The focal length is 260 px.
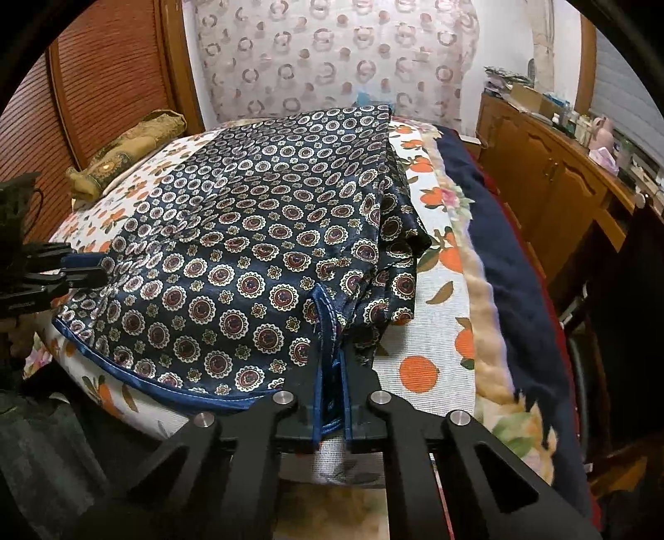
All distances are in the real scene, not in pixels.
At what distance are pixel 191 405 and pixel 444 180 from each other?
91.8 centimetres

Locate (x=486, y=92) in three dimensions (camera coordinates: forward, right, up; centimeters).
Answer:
(135.4, 127.7, 155.1)

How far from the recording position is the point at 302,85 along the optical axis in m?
1.66

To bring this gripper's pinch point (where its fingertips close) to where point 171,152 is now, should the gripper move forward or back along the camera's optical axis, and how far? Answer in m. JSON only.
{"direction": "forward", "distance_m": 0.272}

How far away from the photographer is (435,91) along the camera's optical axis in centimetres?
150.1

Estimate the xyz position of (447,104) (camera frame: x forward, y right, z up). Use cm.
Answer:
(156.0, 96.5, 145.4)

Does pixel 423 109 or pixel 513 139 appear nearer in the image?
pixel 513 139

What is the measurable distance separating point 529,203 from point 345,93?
1.61m

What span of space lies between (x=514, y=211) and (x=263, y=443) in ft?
5.79

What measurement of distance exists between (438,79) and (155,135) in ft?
6.71

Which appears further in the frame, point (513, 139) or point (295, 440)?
point (513, 139)

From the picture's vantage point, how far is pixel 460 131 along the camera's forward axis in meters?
1.71

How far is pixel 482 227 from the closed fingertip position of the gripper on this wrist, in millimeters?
667

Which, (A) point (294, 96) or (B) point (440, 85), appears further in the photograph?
(A) point (294, 96)

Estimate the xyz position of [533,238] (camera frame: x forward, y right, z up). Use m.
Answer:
(1.076, 1.128, 0.244)

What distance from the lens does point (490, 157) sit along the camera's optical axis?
1.53 m

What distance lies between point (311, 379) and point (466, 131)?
242.1 centimetres

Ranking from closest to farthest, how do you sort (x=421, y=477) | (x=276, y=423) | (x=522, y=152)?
(x=421, y=477), (x=276, y=423), (x=522, y=152)

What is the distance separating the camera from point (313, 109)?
5.987ft

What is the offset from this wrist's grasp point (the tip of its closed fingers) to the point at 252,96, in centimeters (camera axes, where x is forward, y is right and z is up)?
(161.5, -68.3, 167.2)

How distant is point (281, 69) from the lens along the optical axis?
5.094 ft

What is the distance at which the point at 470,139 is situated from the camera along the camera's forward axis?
1688 millimetres

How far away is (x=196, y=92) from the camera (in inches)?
64.84

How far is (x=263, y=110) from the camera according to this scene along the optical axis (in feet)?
6.08

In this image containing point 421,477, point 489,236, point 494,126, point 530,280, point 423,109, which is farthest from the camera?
point 423,109

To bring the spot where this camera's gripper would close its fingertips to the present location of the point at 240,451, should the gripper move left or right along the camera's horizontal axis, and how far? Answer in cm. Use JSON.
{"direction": "left", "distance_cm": 2.4}

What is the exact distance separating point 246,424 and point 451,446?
5.9 centimetres
